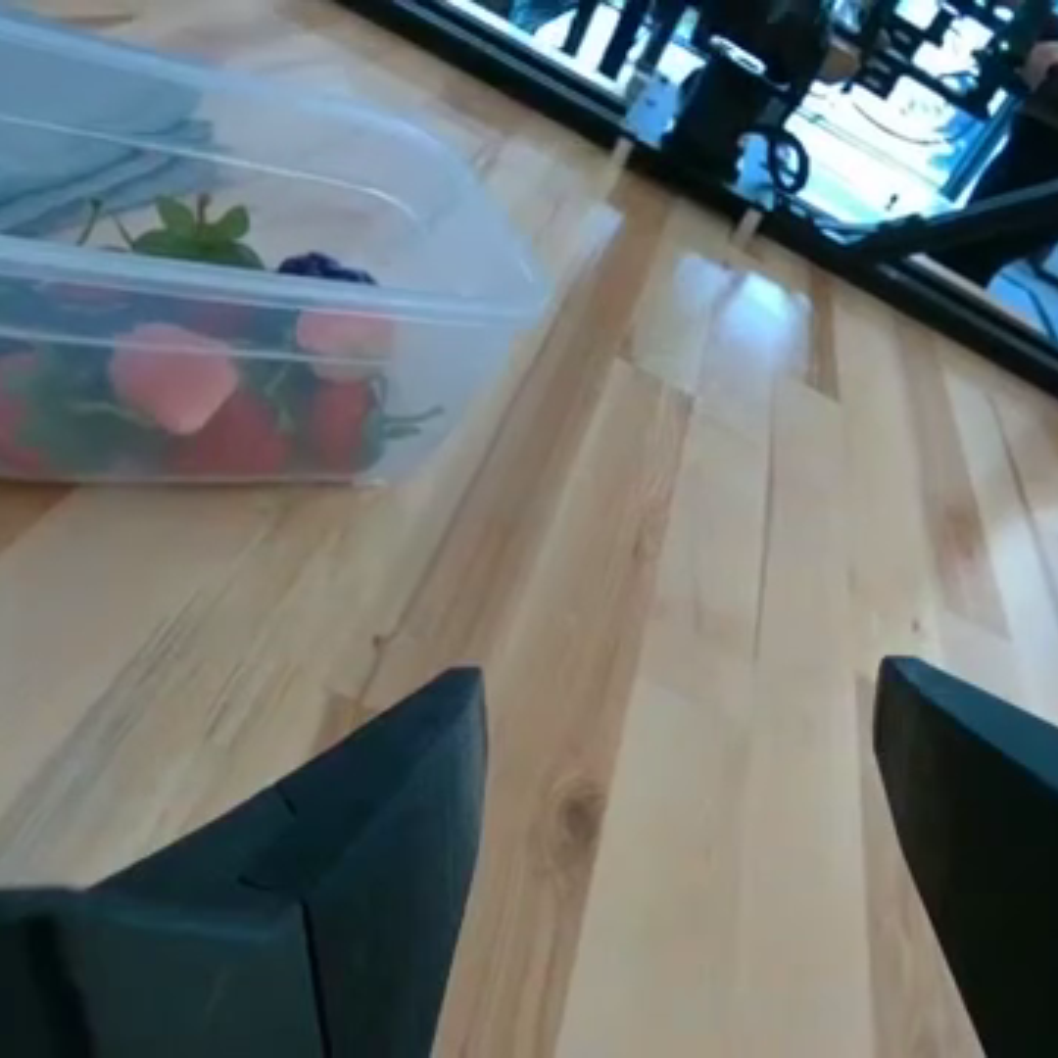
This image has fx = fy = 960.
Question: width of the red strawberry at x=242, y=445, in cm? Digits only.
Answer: 2.7

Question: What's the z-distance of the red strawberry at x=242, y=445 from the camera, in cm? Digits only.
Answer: 27.5

